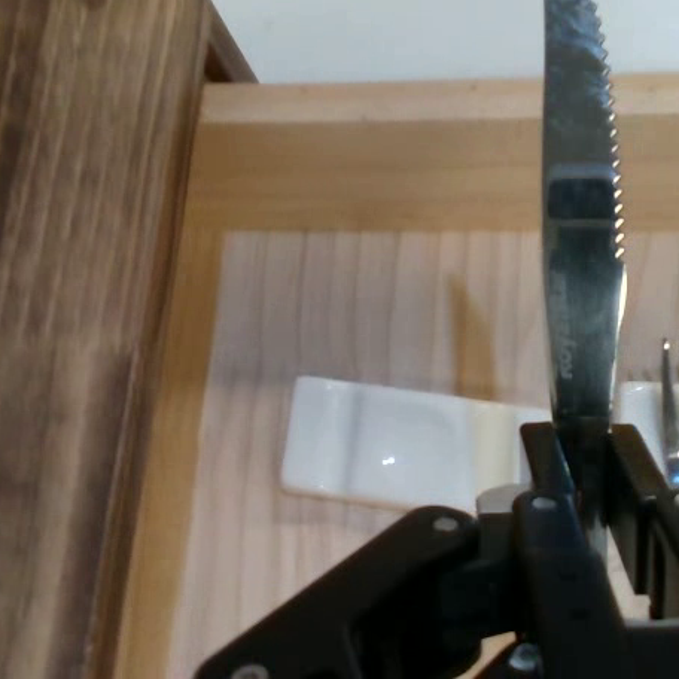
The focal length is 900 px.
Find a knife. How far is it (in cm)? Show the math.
Pixel: (585, 277)
Edges: (544, 258), (622, 255)
Size in pixels = sqrt((622 - 544)^2 + (258 - 255)^2) = 78 px
Actual size ≈ 1.4 cm
Depth = focal length * actual size / size in pixels = 900 * 1.4 / 78 = 16.2 cm
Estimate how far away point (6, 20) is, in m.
0.303
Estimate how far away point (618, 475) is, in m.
0.161
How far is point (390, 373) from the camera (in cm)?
36.0
